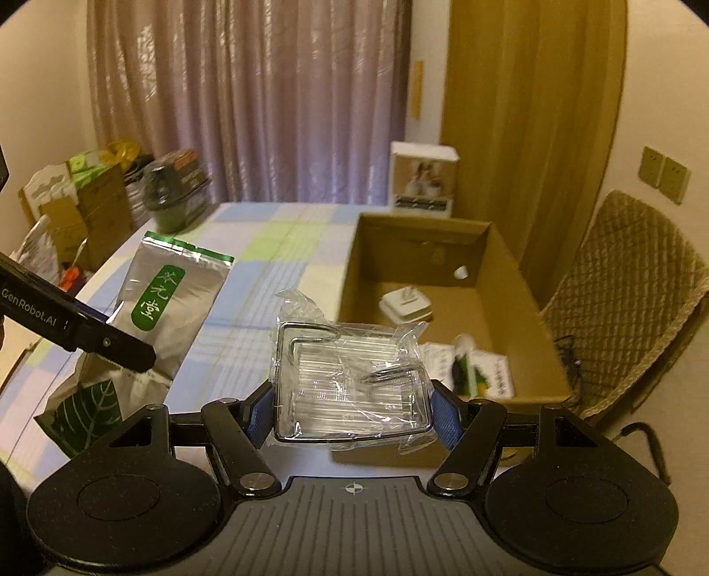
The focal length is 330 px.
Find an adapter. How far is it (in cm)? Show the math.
Position in the image: (406, 305)
Opposite edges: (379, 308), (431, 302)
Size in the image = sqrt((431 - 379)^2 + (308 - 302)^2) = 52 px
True size ≈ 7.8 cm
Distance from the camera = focal length * true size / size in the image = 330 * 7.8 / 52 = 49.5 cm
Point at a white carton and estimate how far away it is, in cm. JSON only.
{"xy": [423, 181], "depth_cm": 63.0}
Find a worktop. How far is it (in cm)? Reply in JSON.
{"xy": [274, 247], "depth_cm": 67.2}
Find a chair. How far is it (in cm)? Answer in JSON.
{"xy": [629, 300], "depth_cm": 55.5}
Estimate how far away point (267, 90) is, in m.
1.328
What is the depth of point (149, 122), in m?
1.380
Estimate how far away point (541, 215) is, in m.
0.809
